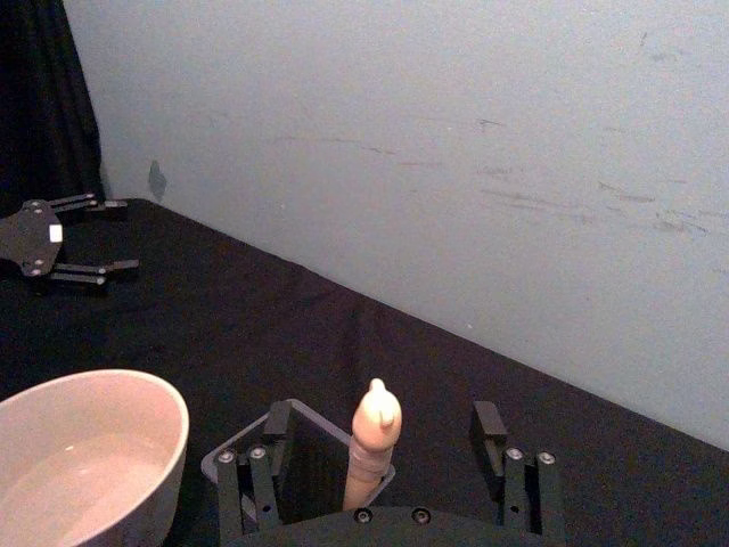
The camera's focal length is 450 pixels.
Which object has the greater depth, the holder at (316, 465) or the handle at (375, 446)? Looking at the holder at (316, 465) and the handle at (375, 446), the one further back is the holder.
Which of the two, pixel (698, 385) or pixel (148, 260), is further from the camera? Comparing pixel (148, 260) and pixel (698, 385), the more distant object is pixel (148, 260).
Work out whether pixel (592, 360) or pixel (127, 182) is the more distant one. Between pixel (592, 360) and pixel (127, 182), the object deeper in the scene is pixel (127, 182).
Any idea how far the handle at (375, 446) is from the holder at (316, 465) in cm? The direct distance between the handle at (375, 446) and the holder at (316, 465) works out to 6.5 cm.
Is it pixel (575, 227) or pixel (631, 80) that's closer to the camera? Between pixel (575, 227) and pixel (631, 80), the lens is nearest to pixel (631, 80).
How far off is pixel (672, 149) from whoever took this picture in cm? The estimated depth of pixel (672, 149) from the camera is 31.0 cm.
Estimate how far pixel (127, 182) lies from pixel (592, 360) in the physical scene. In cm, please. In the real scene, pixel (592, 360) and pixel (127, 182) are separated by 85.7 cm, point to point.
